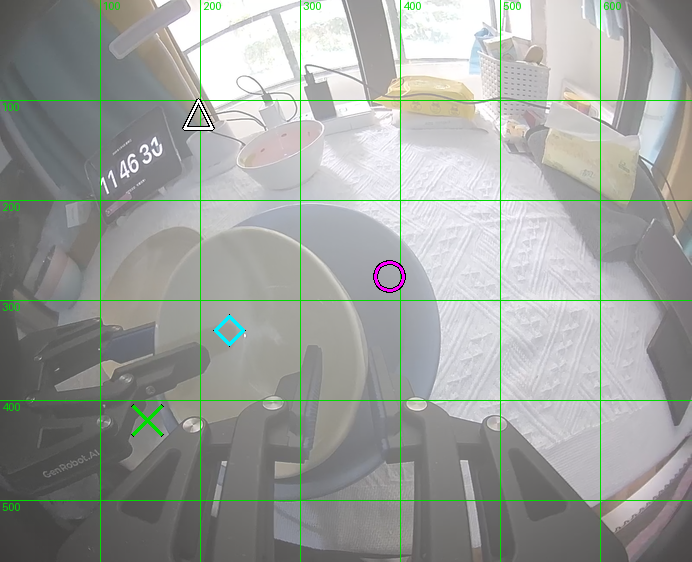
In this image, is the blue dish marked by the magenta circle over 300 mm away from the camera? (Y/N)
N.
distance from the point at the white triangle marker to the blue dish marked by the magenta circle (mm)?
Around 531 mm.
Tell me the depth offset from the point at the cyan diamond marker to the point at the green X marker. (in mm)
Around 44 mm.
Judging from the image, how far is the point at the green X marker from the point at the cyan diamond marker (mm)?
Around 179 mm.
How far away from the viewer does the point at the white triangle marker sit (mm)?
Around 403 mm.
